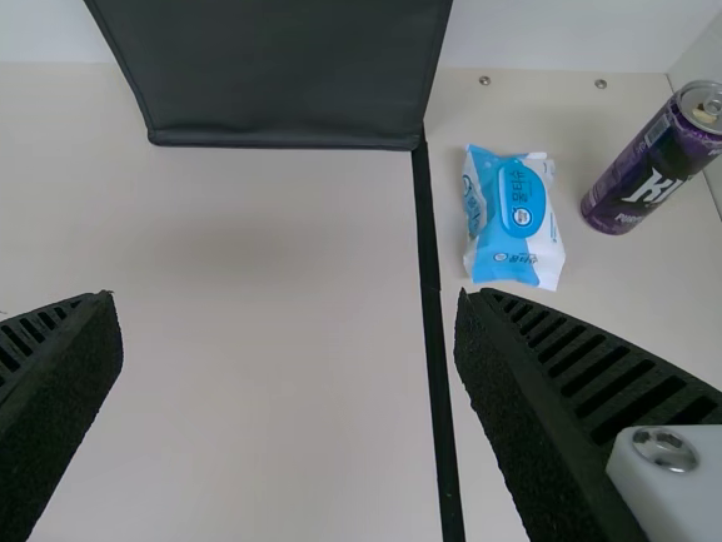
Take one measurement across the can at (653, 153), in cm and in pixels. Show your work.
True size ≈ 5.4 cm
Opposite edges: (635, 136), (685, 181)
Size in the image = √((685 - 635)² + (181 - 136)²) = 67 px
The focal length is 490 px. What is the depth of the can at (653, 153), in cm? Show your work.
Depth = focal length × true size / size in the image = 490 × 5.4 / 67 = 39.5 cm
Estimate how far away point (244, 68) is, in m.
0.441
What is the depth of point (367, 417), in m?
0.416
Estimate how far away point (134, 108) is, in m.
0.555
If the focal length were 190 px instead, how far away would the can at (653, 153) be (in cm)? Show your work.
Depth = focal length × true size / size in the image = 190 × 5.4 / 67 = 15.3 cm
